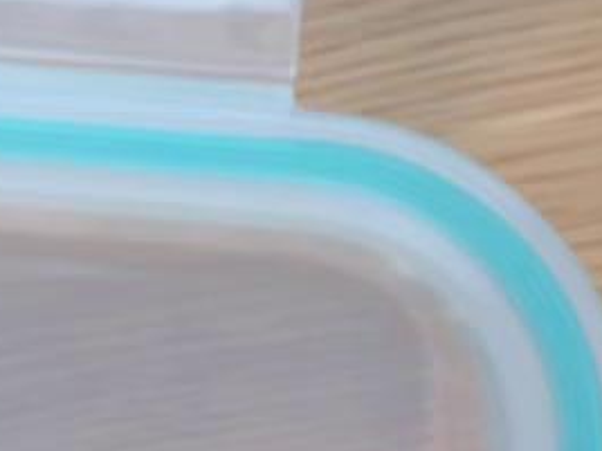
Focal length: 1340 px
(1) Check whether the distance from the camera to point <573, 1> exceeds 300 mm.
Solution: No
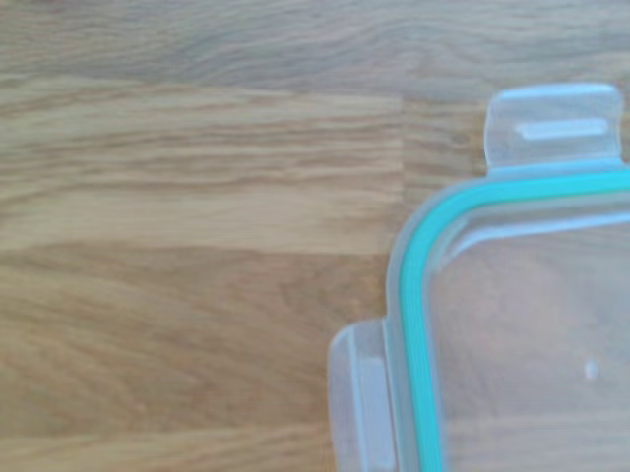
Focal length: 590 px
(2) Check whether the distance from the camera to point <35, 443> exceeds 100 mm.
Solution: Yes
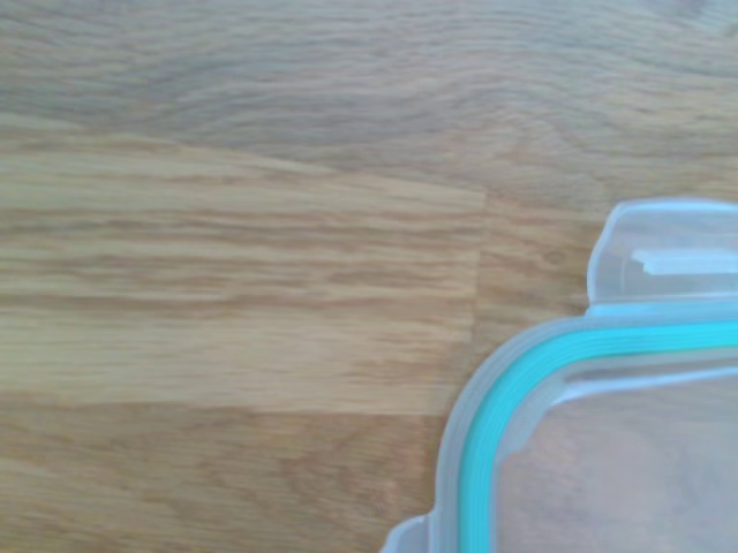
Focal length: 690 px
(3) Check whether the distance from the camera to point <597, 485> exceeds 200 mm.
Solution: No
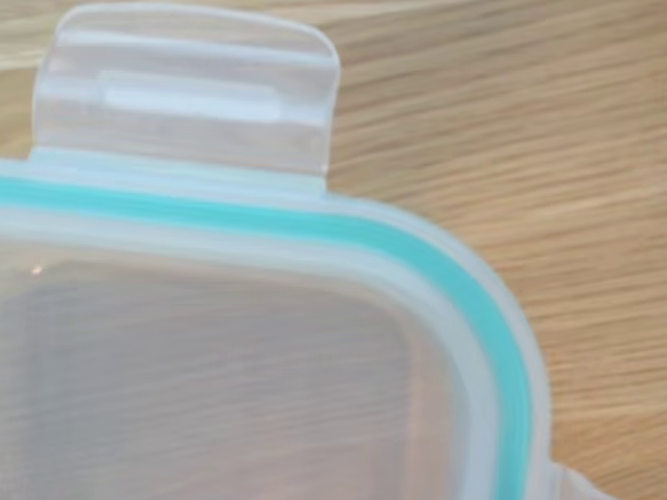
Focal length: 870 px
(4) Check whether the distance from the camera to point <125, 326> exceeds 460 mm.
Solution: No
